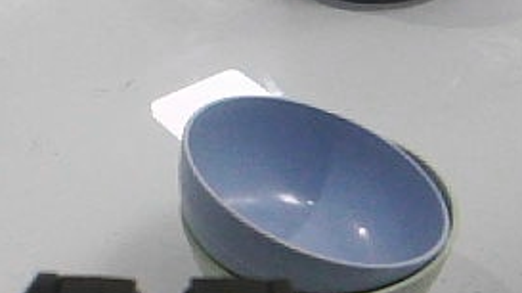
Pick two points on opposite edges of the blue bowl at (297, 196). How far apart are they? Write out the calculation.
Actual size ≈ 12.7 cm
Opposite edges: (183, 164), (446, 240)
Size in pixels = √((446 - 183)² + (240 - 164)²) = 274 px
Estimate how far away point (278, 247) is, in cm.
40.2
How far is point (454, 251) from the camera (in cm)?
51.1
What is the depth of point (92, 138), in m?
0.625
